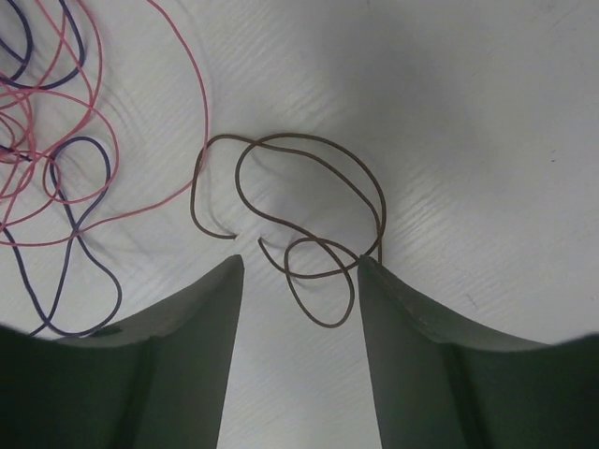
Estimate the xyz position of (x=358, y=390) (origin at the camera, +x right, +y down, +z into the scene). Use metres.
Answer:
(0.033, 0.098, 0.215)

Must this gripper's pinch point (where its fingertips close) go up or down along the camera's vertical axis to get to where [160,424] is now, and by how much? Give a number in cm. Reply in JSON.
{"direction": "down", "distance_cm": 2.2}

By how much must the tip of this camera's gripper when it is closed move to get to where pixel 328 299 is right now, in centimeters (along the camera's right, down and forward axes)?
(1.6, 2.3, 4.8)

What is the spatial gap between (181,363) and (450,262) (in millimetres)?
147

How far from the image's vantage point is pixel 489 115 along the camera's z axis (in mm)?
160

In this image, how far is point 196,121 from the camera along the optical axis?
17.2cm

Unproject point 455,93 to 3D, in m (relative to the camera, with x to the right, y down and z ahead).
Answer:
(0.066, -0.057, 0.158)

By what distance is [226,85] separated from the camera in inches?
6.51

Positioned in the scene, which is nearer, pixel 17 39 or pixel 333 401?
pixel 17 39

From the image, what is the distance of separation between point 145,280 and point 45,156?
8.0 cm

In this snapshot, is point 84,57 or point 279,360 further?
point 279,360

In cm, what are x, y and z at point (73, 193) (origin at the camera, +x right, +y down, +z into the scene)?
(-12.0, -1.6, 18.9)

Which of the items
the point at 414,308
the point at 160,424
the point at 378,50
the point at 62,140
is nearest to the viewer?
the point at 160,424

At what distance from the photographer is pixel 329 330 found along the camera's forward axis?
0.203m

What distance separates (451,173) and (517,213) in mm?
38

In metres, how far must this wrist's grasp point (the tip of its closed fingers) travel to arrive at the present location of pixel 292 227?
0.040

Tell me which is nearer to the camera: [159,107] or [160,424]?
[160,424]

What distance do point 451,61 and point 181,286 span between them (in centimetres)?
17.4

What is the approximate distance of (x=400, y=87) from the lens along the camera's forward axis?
160 millimetres

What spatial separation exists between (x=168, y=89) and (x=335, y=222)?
10.0cm

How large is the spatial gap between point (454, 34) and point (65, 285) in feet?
0.781

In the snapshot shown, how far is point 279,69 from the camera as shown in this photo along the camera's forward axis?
16.1 cm

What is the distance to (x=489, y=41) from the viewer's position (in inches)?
5.94

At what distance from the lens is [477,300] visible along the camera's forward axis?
190mm

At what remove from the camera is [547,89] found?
0.508ft

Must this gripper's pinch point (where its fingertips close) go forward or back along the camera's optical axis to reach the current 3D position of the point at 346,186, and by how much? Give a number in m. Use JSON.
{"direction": "forward", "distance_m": 0.027}

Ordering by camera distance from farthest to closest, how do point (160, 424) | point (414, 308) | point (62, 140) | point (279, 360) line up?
point (279, 360) > point (62, 140) > point (414, 308) > point (160, 424)
